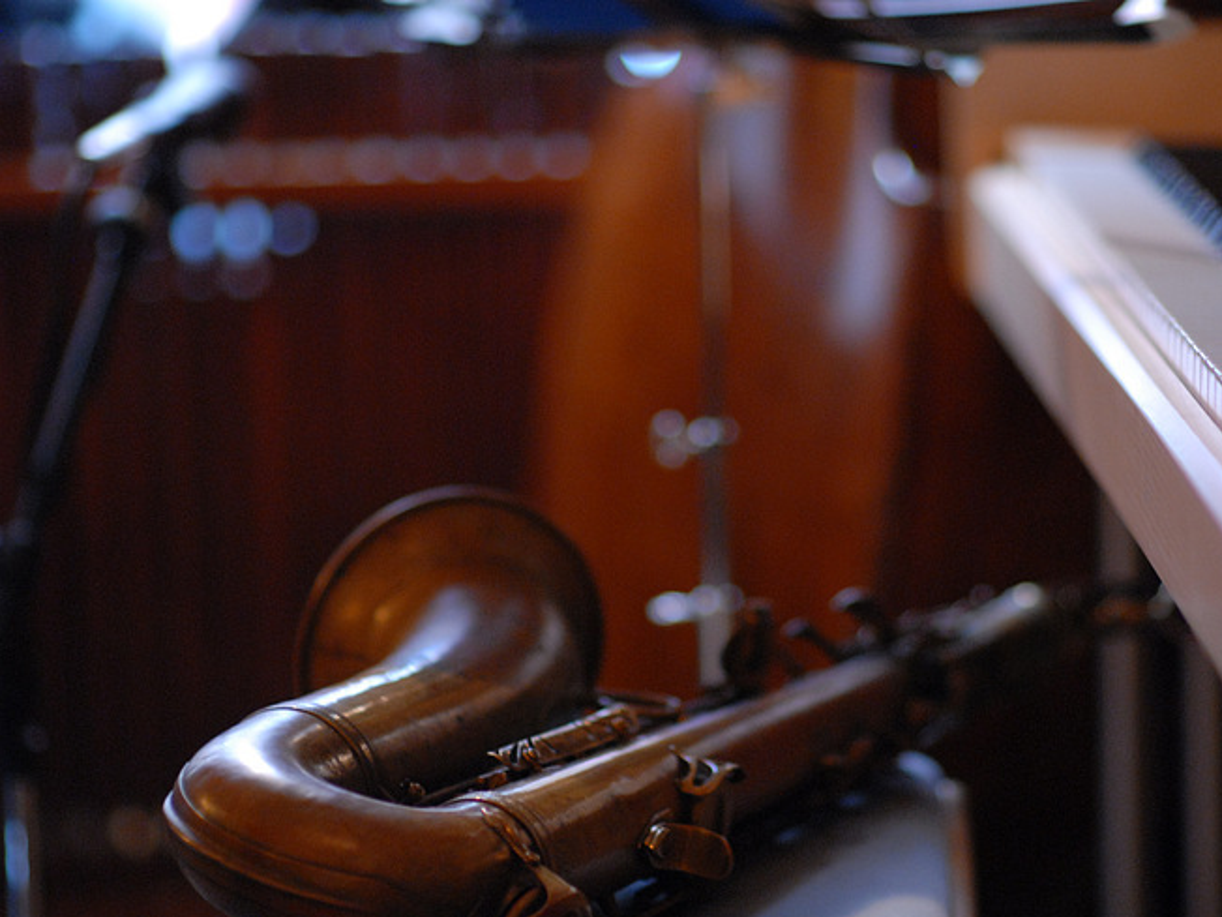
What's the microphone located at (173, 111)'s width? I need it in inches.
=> 2.0 in
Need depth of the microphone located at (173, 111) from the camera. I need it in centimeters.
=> 151.2 cm
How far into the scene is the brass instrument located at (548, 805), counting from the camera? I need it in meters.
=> 0.974 m
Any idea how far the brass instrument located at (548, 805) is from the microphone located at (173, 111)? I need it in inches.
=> 31.6 in
